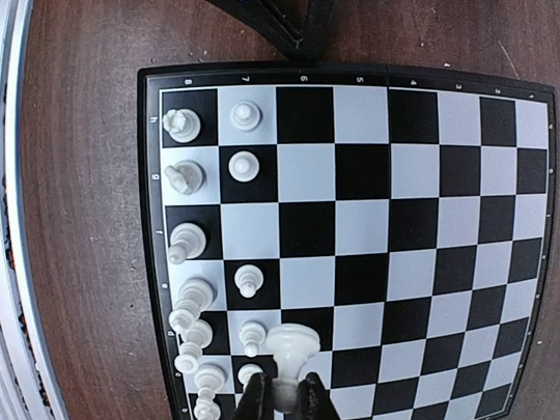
| the point at [494, 230] depth estimate (millimeters) | 202 |
| depth to the point at [258, 25] (millimeters) | 156 |
| est. distance the point at [31, 182] to the point at [507, 117] (millimeters) | 319 |
| the point at [487, 14] depth value (millimeters) | 194 |
| range to the point at [470, 62] (millimeters) | 200 |
| the point at [266, 151] observed depth (millimeters) | 187 |
| the point at [507, 117] z-depth (millimeters) | 191 |
